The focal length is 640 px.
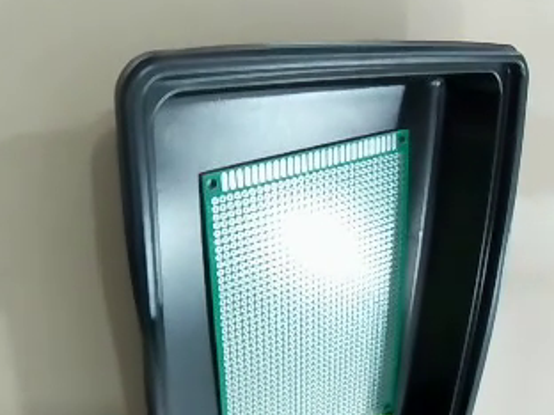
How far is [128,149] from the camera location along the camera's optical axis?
13.1cm

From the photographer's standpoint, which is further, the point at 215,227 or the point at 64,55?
the point at 215,227

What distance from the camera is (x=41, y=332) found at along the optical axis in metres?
0.163

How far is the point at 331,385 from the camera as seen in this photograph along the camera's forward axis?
0.772 ft

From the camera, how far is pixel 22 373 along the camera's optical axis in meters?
0.162

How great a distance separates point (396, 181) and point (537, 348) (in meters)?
0.174

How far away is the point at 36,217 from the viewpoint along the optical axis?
6.04 inches

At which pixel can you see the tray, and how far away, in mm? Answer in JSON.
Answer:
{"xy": [182, 336], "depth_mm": 189}

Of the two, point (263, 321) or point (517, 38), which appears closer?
point (263, 321)

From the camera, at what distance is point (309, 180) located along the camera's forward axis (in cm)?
20.0

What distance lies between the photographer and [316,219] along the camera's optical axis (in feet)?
0.679

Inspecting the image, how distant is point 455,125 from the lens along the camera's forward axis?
219mm

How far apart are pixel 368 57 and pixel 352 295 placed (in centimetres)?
9.5

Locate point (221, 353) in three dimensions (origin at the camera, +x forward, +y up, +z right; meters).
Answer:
(0.199, -0.046, -0.017)

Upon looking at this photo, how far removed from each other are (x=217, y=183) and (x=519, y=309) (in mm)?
196

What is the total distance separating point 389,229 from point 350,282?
0.024m

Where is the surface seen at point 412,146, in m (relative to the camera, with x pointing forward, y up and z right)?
(0.222, 0.022, 0.048)

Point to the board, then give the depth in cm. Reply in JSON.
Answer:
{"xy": [309, 311], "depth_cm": 21.7}
